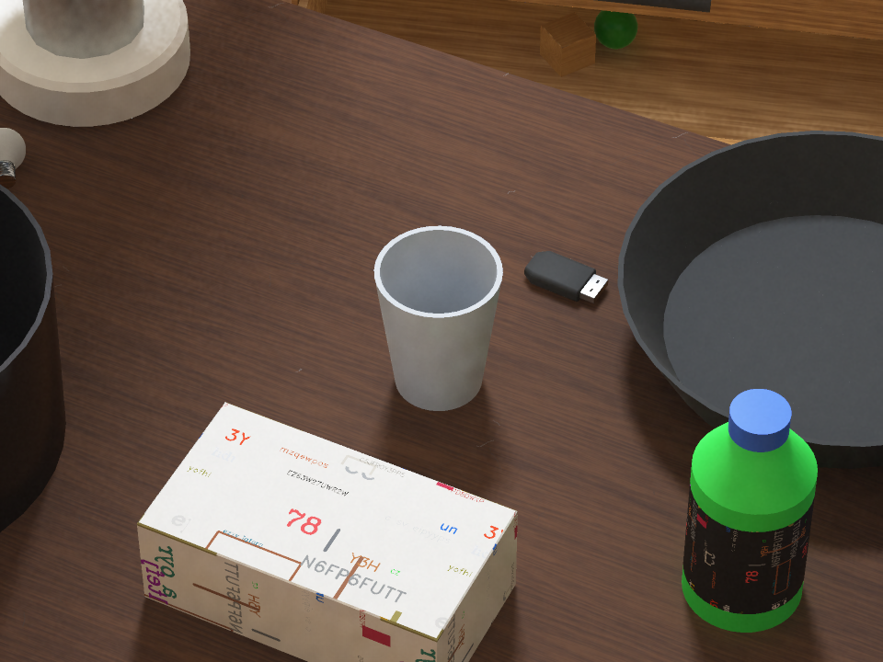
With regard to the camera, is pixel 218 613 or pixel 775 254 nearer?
pixel 218 613

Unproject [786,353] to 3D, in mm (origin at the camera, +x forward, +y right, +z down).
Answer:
(1759, 190, 12)

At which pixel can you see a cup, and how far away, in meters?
[438, 313], 1.748 meters

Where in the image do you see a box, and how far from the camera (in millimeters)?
[325, 548], 1591 millimeters

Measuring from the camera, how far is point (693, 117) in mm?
2857

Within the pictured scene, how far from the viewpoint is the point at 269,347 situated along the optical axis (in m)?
1.77

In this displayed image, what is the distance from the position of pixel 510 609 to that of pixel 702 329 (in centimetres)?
22.2

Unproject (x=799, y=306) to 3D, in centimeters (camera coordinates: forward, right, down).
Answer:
(178.3, 20.0, -1.4)

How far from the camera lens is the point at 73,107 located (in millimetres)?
1874

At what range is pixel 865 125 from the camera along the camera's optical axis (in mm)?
2849

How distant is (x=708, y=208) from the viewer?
1812mm

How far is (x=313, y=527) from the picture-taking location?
5.252ft

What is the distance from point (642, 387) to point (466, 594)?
0.22 metres

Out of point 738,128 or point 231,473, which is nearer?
point 231,473

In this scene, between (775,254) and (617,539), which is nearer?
(617,539)

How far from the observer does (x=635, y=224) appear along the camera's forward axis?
1.77 m

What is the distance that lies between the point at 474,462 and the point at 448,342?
70 millimetres

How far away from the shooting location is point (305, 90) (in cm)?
191.3

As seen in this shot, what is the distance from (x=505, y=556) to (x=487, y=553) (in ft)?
0.09
